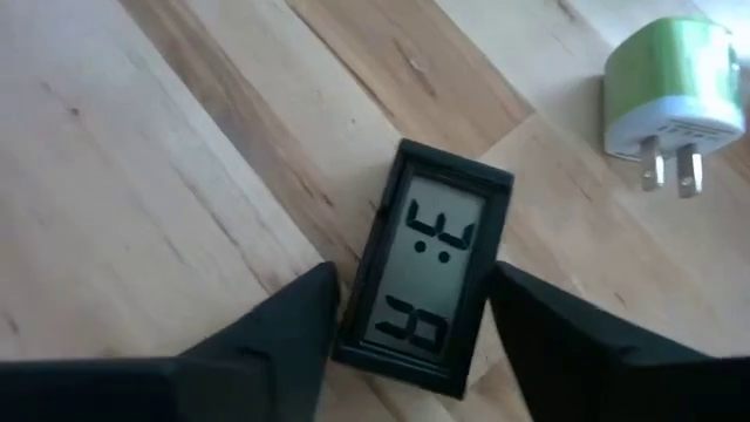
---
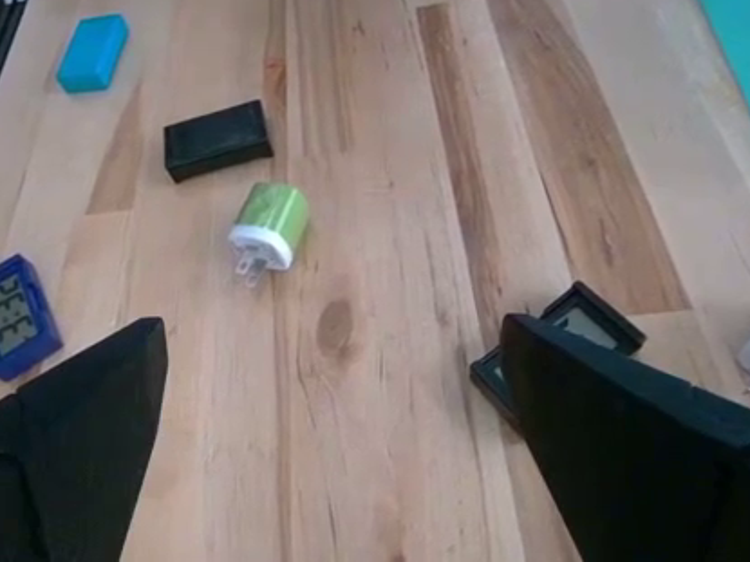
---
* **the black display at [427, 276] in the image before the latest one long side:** 5.5 centimeters
